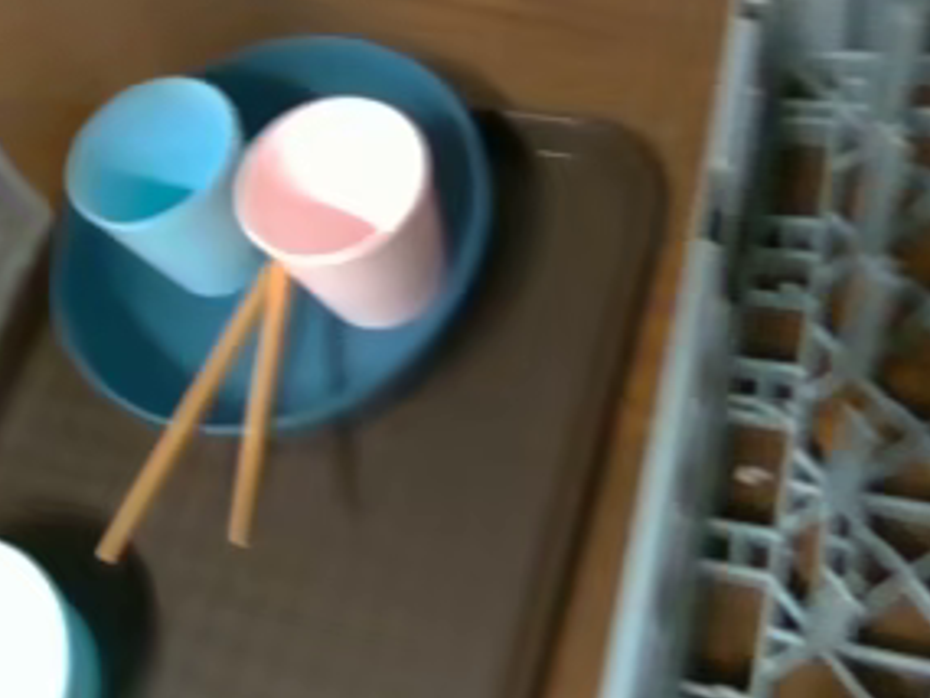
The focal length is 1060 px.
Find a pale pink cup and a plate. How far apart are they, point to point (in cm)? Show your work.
Pale pink cup: at (337, 184), depth ~ 44.0 cm
Plate: at (135, 324), depth ~ 50.5 cm
Difference across the image ~ 11.5 cm
Depth difference = 50.5 - 44.0 = 6.5 cm
Distance = sqrt(difference across the image**2 + depth difference**2) = sqrt(11.5**2 + 6.5**2) = 13.2 cm
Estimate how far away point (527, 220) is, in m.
0.488
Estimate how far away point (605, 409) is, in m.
0.435
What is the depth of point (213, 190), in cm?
43.2
